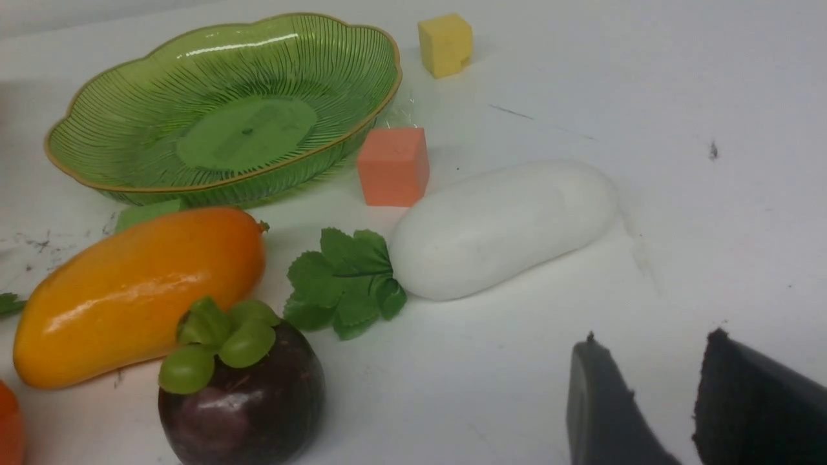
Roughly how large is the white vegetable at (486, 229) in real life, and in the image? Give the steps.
Actual size ≈ 12.4 cm
Edge pixels: (393, 268), (609, 179)
Size in pixels = √((609 − 393)² + (268 − 179)²) = 234 px
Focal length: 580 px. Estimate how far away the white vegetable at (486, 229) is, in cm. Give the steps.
Distance from the camera = focal length × actual size ÷ size in pixels = 580 × 12.4 ÷ 234 = 30.7 cm
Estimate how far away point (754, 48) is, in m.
0.472
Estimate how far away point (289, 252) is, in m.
0.349
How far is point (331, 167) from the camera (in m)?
0.410
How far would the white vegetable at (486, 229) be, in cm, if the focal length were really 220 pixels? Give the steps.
Distance from the camera = focal length × actual size ÷ size in pixels = 220 × 12.4 ÷ 234 = 11.7 cm
